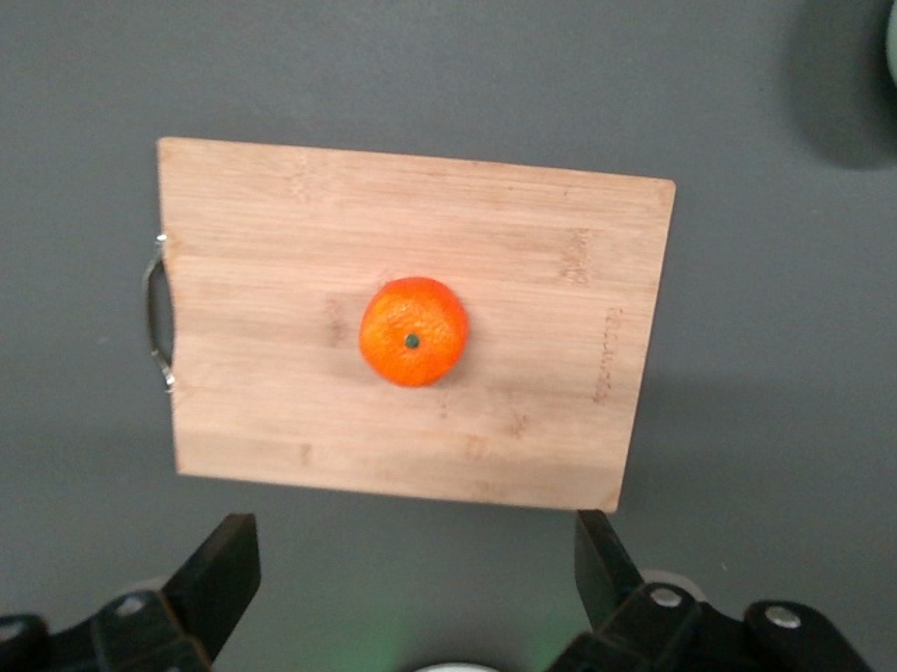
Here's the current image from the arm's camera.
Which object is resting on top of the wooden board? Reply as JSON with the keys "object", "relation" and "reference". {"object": "orange citrus fruit", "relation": "on", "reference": "wooden board"}
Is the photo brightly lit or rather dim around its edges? Rather dim around the edges
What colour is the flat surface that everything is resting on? Grey
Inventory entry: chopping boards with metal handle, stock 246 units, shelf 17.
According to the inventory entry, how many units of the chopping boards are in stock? 246 units
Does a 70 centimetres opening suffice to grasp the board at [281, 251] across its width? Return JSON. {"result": true}
